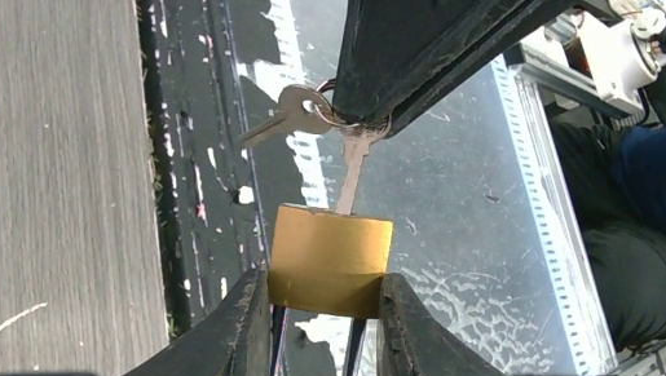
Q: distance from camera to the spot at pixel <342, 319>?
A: 38.8 cm
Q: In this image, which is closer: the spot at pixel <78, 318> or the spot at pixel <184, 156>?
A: The spot at pixel <78, 318>
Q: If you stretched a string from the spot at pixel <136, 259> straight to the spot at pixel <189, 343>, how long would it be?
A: 22.6 cm
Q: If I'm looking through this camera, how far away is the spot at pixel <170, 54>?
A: 36.8 cm
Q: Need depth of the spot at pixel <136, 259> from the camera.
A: 30.4 cm
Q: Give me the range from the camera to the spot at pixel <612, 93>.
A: 90.9 cm
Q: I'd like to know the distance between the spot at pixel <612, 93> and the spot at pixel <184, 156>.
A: 79.0 cm
